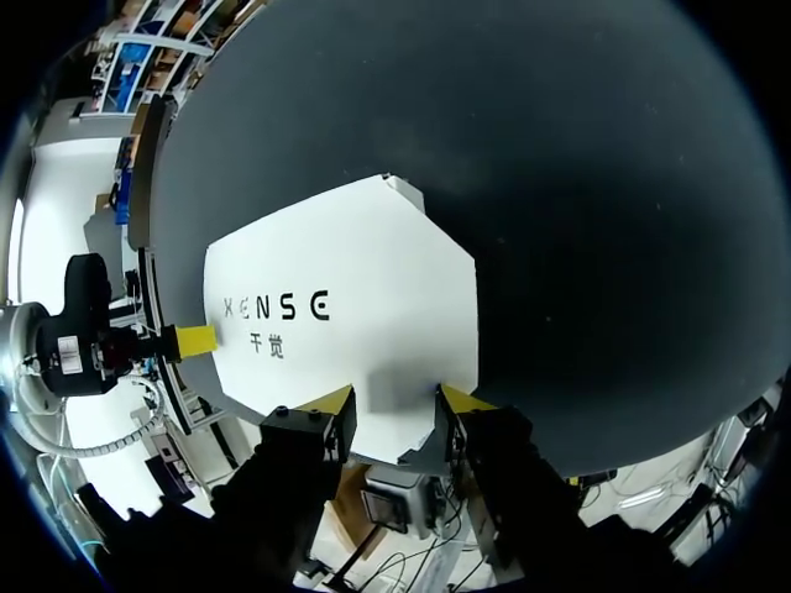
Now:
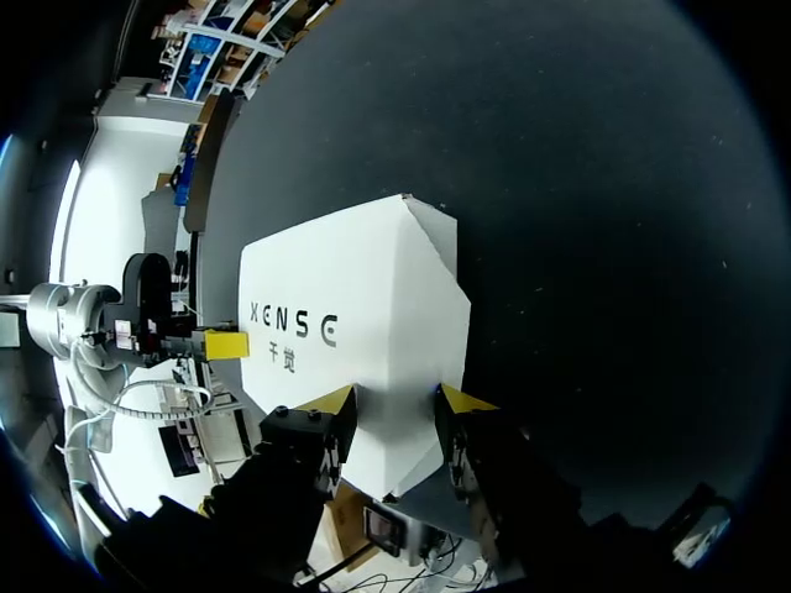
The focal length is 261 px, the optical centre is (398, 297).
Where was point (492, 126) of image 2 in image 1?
[462, 108]
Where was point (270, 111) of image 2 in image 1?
[213, 108]
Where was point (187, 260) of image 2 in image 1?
[137, 278]
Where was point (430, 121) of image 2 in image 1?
[399, 105]
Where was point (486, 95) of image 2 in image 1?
[453, 80]
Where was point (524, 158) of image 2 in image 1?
[495, 137]
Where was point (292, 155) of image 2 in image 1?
[246, 148]
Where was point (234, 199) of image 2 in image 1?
[183, 204]
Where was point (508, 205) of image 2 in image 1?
[484, 178]
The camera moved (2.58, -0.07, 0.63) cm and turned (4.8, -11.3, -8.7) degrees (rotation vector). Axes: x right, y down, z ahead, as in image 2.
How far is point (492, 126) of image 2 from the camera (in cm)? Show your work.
Same point in image 1: (462, 108)
Lens distortion: too large to triangulate
Depth ≈ 10.9 cm
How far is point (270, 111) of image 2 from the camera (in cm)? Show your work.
Same point in image 1: (213, 108)
Lens distortion: too large to triangulate
Depth ≈ 31.8 cm
